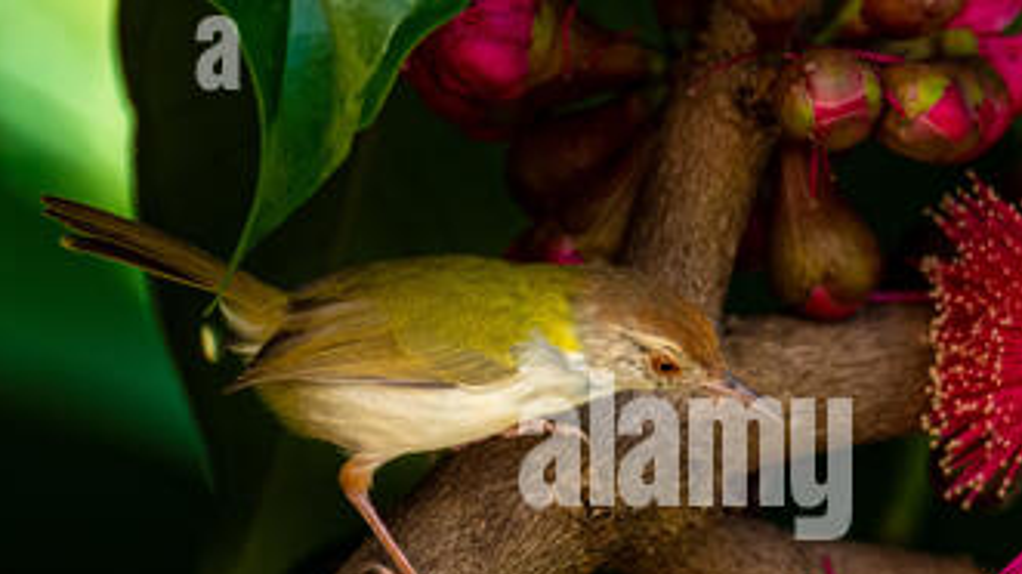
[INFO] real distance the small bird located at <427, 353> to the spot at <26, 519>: 0.140 m.
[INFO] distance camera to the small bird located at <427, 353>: 0.453 m.
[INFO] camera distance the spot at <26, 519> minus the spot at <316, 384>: 0.100 m.
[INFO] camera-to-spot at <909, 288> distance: 0.498 m.
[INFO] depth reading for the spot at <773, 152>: 0.484 m.
